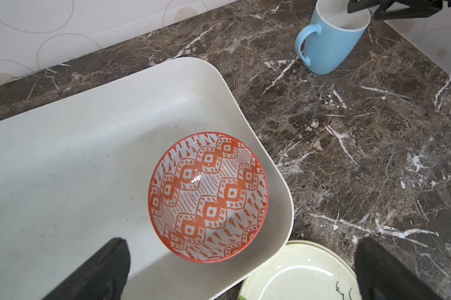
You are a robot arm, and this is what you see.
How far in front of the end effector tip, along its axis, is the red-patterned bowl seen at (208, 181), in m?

In the gripper's forward direction, the gap from the tips to the red-patterned bowl seen at (208, 181) measures 0.157 m.

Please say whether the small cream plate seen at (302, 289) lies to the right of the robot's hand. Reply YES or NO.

YES

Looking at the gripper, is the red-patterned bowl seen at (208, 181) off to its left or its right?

Horizontally, the red-patterned bowl seen at (208, 181) is offset from the gripper to the left.

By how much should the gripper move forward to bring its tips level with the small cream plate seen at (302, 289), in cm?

Along where the gripper points, the separation between its tips and the small cream plate seen at (302, 289) is 9.1 cm.

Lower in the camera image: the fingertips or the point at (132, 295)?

In the camera image, the point at (132, 295) appears lower than the fingertips.

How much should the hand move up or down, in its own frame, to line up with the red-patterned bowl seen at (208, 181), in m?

The gripper's vertical error to the red-patterned bowl seen at (208, 181), expressed in its own frame, is 0.099 m down.

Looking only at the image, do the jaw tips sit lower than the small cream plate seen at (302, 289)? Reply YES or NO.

NO.

